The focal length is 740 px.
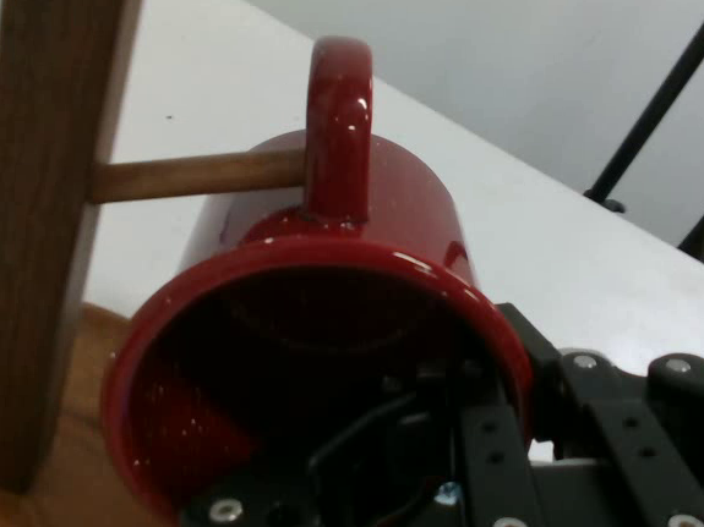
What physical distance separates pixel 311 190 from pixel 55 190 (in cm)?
6.2

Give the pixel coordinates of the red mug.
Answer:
(331, 320)

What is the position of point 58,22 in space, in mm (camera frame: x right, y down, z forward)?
(-55, -45, 142)

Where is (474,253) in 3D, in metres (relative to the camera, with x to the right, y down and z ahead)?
(0.076, -0.006, 0.458)

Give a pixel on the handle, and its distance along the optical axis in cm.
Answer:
(338, 126), 13.7 cm

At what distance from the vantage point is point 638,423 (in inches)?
4.66

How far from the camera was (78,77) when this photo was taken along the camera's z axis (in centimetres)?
14.9

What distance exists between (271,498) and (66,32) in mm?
95

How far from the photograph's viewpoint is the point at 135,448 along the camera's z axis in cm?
15.9

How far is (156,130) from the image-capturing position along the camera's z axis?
1.433 feet

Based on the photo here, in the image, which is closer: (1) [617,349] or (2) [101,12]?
(2) [101,12]

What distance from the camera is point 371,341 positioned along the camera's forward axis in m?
0.229

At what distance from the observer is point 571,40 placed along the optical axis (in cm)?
87.6

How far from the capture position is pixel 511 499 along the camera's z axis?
0.101 meters

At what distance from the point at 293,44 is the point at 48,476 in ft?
1.352

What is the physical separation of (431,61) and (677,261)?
1.621ft

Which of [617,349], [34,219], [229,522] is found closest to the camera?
[229,522]

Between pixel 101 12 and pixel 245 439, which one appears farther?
pixel 245 439

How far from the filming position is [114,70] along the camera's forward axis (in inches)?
5.98
